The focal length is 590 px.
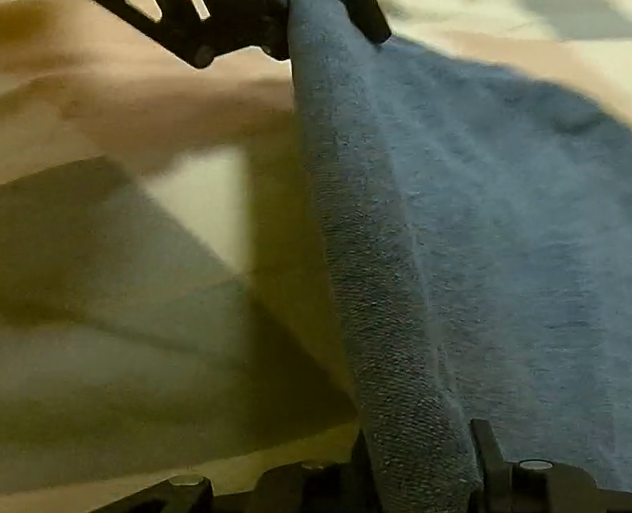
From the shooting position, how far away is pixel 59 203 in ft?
0.66

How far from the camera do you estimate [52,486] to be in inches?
6.01

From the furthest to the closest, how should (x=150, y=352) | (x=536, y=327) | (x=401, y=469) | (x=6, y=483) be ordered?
(x=536, y=327) > (x=150, y=352) > (x=6, y=483) > (x=401, y=469)

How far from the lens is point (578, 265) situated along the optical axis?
25.3 centimetres

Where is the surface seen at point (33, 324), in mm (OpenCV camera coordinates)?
(-91, 20, 175)

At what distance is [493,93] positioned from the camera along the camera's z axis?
0.27 meters

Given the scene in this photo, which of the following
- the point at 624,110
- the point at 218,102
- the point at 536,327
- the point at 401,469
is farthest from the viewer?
the point at 624,110

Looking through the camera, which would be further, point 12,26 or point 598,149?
point 598,149

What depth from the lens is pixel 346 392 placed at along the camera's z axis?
0.649 ft

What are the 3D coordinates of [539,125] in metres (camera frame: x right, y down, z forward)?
(0.110, -0.067, 0.279)

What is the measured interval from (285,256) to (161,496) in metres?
0.14

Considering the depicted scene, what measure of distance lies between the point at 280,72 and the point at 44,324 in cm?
16.6

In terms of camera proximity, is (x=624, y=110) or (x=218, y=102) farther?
(x=624, y=110)

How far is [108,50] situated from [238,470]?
0.19 m

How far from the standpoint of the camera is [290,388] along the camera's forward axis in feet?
0.63

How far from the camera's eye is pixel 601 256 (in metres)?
0.26

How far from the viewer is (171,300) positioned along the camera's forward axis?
195 millimetres

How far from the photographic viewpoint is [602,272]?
0.840ft

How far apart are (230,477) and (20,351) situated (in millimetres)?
76

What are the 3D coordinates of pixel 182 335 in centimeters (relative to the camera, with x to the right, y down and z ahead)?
(-4.4, 2.5, 19.0)

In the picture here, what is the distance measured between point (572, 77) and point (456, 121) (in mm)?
211

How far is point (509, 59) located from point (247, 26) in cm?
24.3

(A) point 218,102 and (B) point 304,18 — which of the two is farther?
(A) point 218,102
